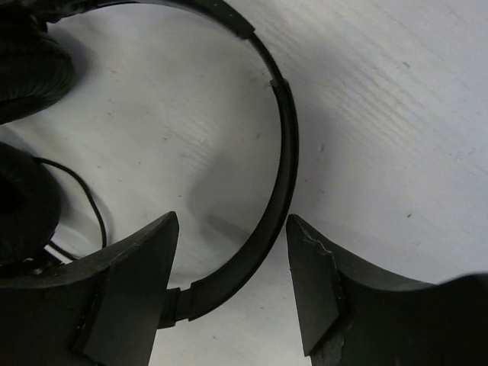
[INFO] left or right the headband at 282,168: right
